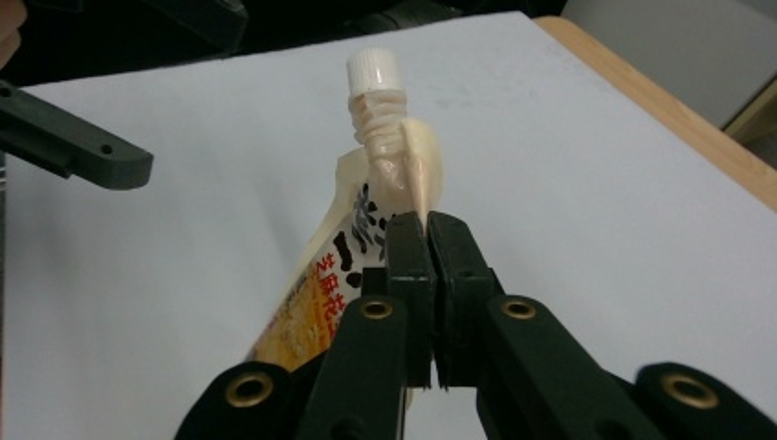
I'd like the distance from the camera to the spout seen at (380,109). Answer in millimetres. 123 millimetres
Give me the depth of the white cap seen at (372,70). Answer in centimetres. 12.5 centimetres
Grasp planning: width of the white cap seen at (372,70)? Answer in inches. 0.6 inches
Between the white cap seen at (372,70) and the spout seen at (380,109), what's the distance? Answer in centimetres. 1.3 centimetres
